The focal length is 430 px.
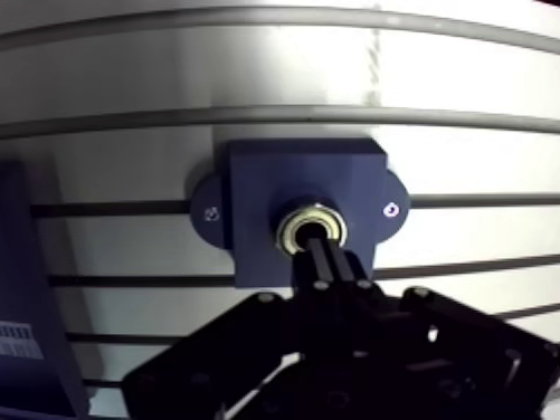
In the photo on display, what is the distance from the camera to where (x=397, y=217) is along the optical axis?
232 mm

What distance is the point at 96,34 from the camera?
0.185m

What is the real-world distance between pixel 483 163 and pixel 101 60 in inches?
8.53

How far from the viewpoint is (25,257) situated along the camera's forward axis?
0.739 ft

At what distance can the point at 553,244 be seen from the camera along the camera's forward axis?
26.7 centimetres

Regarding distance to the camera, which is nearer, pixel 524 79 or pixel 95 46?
pixel 95 46

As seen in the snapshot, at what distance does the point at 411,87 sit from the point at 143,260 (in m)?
0.179

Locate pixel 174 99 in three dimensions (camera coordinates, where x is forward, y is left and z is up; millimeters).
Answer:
(202, 51, 54)

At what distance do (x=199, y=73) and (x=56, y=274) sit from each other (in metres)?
0.156

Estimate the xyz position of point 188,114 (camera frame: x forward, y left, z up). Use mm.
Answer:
(212, 46, 49)

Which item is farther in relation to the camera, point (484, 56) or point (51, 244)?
point (51, 244)

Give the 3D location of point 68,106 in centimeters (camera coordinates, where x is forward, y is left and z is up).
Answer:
(19.6, 10.7, 5.4)

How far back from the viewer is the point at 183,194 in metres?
0.225

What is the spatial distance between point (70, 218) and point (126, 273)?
0.156 feet

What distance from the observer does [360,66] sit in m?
0.202

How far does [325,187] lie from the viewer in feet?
0.669

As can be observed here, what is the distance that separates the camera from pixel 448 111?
22.2cm

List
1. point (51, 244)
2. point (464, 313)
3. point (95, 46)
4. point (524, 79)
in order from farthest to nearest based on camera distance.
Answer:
1. point (51, 244)
2. point (524, 79)
3. point (95, 46)
4. point (464, 313)

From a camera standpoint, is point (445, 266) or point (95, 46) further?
point (445, 266)

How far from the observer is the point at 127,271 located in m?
0.245

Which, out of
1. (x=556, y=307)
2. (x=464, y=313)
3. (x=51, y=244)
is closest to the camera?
(x=464, y=313)

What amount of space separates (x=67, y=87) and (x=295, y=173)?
0.123m

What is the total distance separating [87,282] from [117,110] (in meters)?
0.116
